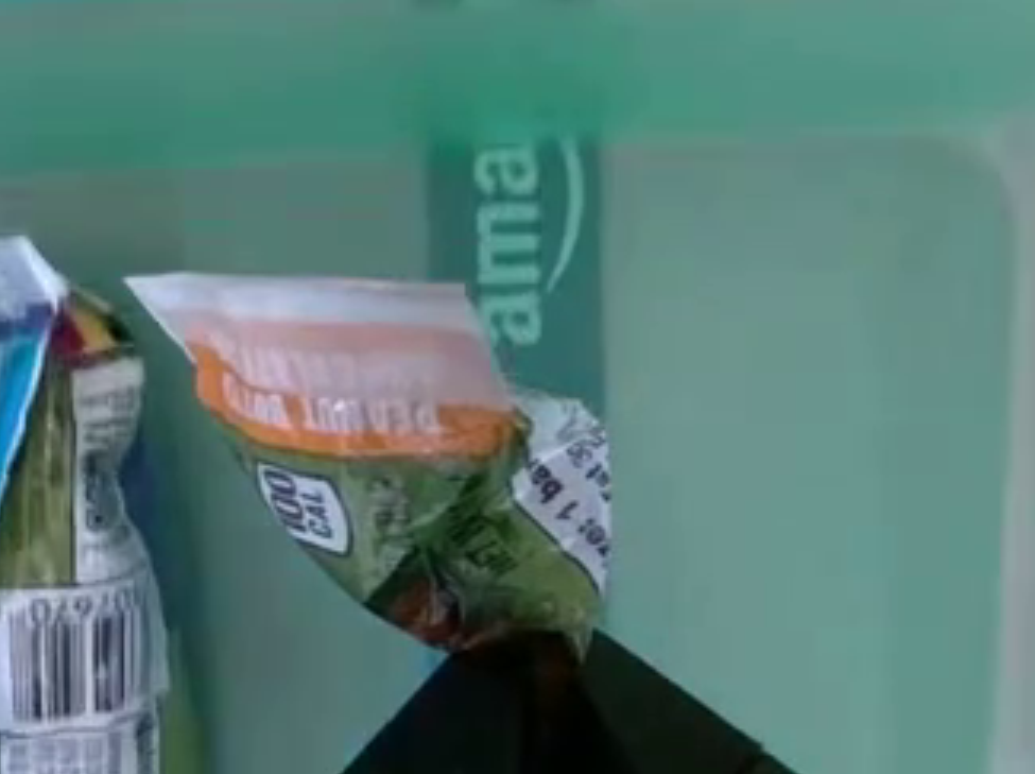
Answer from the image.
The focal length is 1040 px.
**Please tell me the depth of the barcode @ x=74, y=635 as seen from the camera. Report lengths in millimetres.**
118

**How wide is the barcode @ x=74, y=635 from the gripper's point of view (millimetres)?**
15

